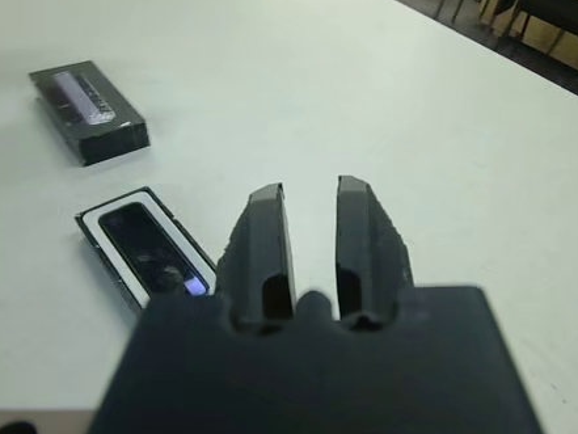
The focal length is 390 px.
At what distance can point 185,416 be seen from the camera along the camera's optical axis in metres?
0.049

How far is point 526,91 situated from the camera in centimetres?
49.2

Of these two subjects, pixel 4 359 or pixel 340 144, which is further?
pixel 340 144

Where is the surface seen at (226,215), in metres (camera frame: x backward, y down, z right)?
(-0.304, -0.001, -0.048)

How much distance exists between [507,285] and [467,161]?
0.467ft

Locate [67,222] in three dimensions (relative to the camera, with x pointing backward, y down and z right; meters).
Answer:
(-0.288, 0.003, -0.155)

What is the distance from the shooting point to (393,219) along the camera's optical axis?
316 mm

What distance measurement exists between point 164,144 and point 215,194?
0.076m

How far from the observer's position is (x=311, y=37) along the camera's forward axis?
1.721ft

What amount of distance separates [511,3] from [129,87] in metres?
2.333

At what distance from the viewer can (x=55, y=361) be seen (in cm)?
22.6

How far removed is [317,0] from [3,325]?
0.597 m

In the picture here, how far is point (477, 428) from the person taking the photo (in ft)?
0.144

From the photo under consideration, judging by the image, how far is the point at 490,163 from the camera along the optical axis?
380 mm

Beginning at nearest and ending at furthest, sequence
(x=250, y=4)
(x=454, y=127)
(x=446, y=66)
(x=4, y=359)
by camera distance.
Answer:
(x=4, y=359), (x=454, y=127), (x=446, y=66), (x=250, y=4)

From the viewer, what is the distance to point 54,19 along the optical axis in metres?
0.481

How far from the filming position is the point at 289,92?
0.428m

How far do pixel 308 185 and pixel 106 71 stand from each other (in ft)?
0.838

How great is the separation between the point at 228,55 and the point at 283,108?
0.394ft

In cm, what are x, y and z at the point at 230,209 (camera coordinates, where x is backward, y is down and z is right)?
(-30.8, -0.6, -4.6)

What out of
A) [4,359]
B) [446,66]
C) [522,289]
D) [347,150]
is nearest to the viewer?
[4,359]

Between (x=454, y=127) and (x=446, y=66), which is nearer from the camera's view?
(x=454, y=127)

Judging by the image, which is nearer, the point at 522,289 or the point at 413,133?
the point at 522,289
